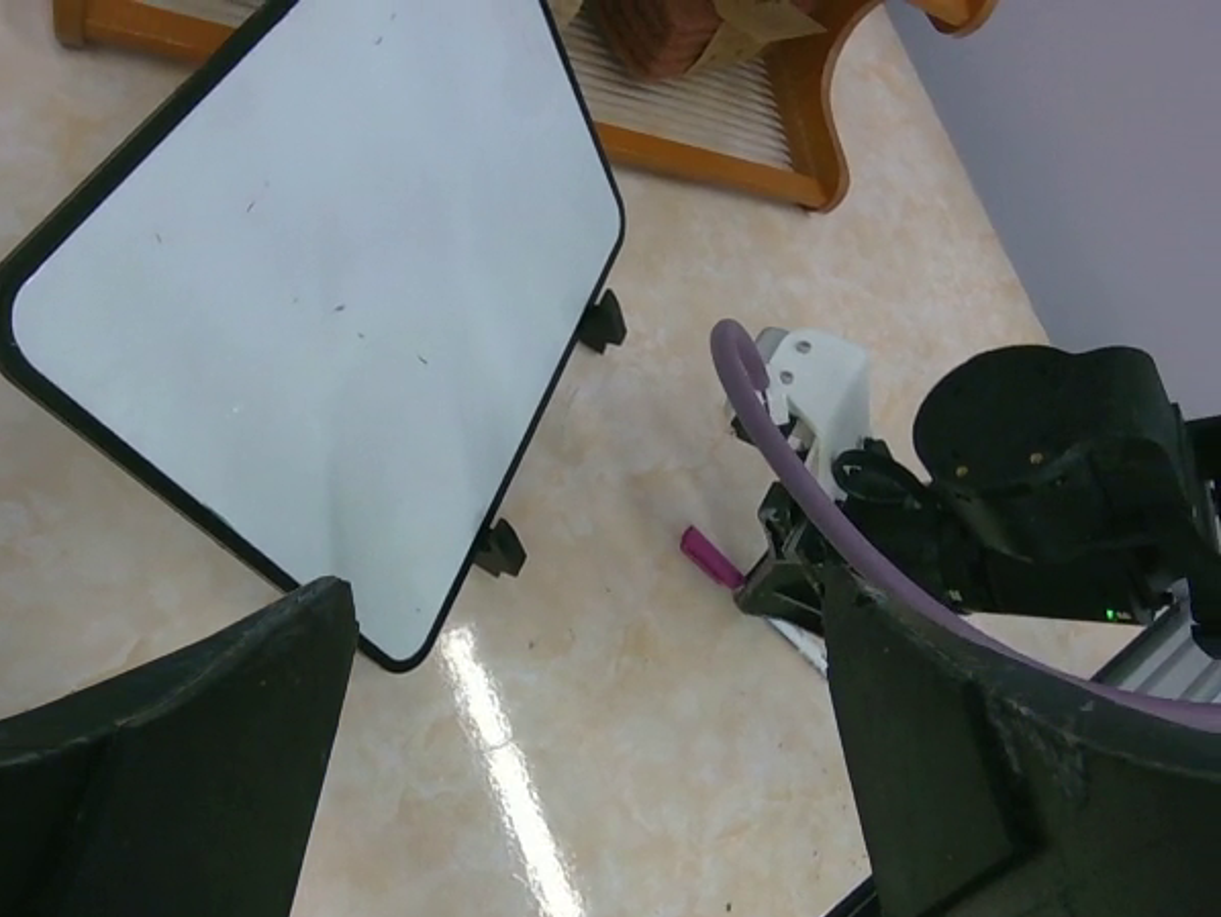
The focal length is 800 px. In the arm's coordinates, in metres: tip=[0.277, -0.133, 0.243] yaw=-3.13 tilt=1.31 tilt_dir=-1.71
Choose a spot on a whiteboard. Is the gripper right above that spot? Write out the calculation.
Whiteboard: pixel (315, 291)
Spot straight below the gripper: (330, 723)
Error right in the image ≈ -0.043 m
Error up in the image ≈ 0.131 m
Image right, in the arm's axes = (cos(yaw), sin(yaw)) = (cos(-3.13), sin(-3.13)) = (-1.000, -0.012)
Image up, in the arm's axes = (-sin(yaw), cos(yaw)) = (0.012, -1.000)
Move = error right · image right + error up · image up = -0.043 · (-1.000, -0.012) + 0.131 · (0.012, -1.000) = (0.045, -0.130) m
New position = tip + move = (0.277, -0.133) + (0.045, -0.130) = (0.322, -0.263) m
Length of the move = √(0.045² + (-0.130)²) = 0.138 m
Lined up (within 0.02 m)? 0.138 ≥ 0.02, so no
